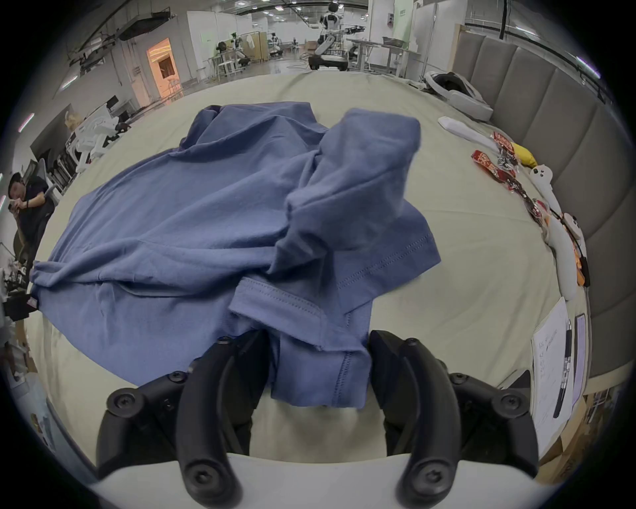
How far away from the viewer does point 444,256 sit?
Seen from the camera, point 444,256 lies at a depth of 0.13 m.
how far away is point 444,256 from point 386,310
The vector from point 386,310 to point 444,256 has a length of 0.07 m.
depth check: point 426,121 vs point 347,269, which is farther
In this photo, of point 426,121 and point 347,269, the more distant one is point 426,121.
I want to know how far point 378,270 is from the camera.
The camera sees point 378,270 at a depth of 0.13 m.
Is point 184,190 less than 0.08 m from the camera? True or false?
false
